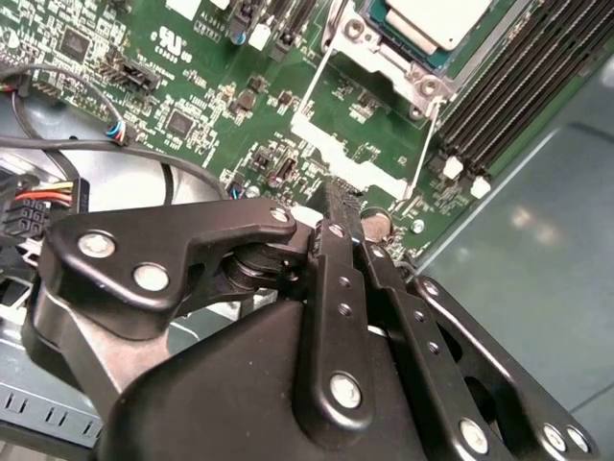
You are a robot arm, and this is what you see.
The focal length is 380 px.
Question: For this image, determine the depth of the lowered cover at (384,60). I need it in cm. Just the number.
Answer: 17.8

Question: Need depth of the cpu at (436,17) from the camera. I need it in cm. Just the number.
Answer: 17.1

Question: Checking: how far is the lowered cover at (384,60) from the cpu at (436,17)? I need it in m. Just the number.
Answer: 0.029

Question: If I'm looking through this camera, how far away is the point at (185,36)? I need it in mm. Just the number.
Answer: 180

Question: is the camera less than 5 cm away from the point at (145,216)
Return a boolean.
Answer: False

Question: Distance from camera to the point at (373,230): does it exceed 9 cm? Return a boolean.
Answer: True

